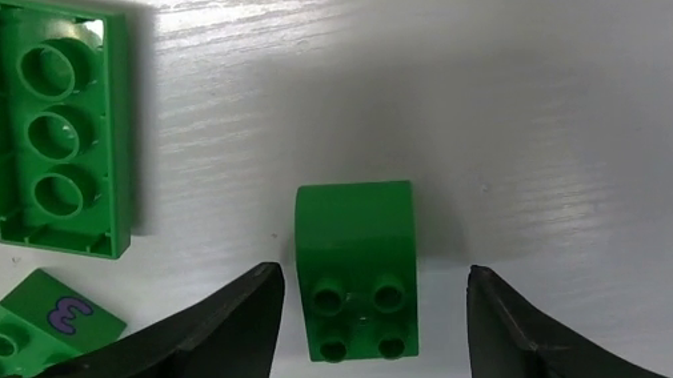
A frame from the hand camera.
**Jaw opening for the green lego seen at (355,229)? Use centimeters. Number only.**
3

**How long is the green lego seen at (355,229)? Use centimeters. Number only.**
5

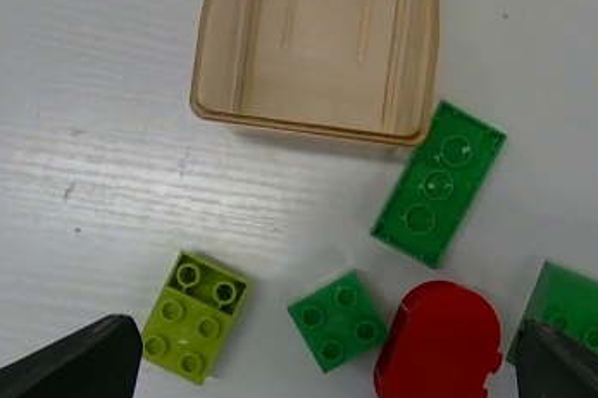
**Jaw opening for the green brick seen at (440,181)? Use centimeters. Number only.**
3

**How long is the green brick seen at (440,181)? Use centimeters. Number only.**
6

